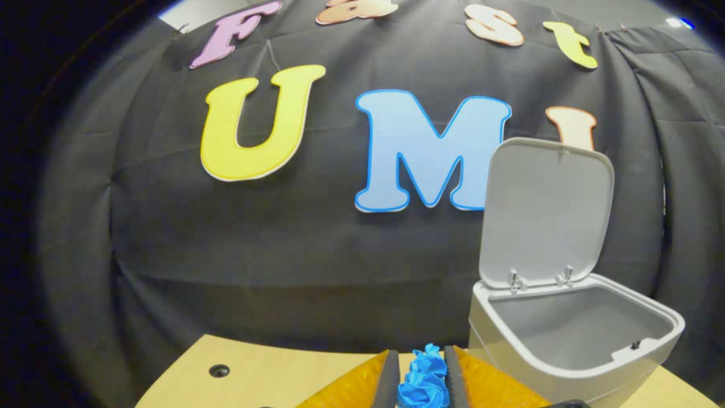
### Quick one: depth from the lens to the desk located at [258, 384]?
It's roughly 40.6 cm from the lens.

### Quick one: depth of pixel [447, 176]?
It's roughly 61.2 cm from the lens.

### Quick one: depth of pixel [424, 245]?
It's roughly 60.9 cm from the lens.

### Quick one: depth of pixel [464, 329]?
It's roughly 59.5 cm from the lens.

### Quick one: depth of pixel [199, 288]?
It's roughly 63.1 cm from the lens.

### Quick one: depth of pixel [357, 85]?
It's roughly 62.9 cm from the lens.

